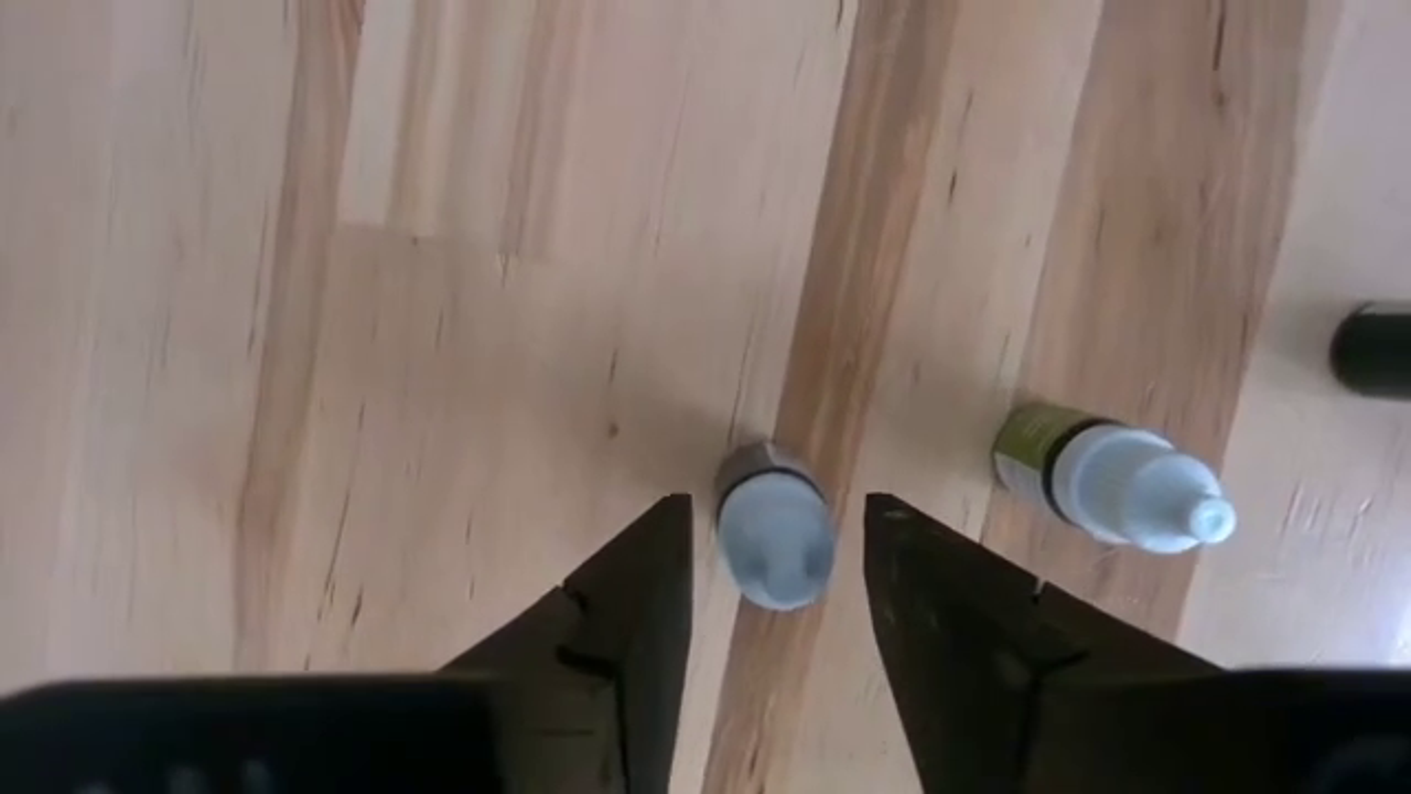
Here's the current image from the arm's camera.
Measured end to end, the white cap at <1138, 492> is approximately 2.5 centimeters.
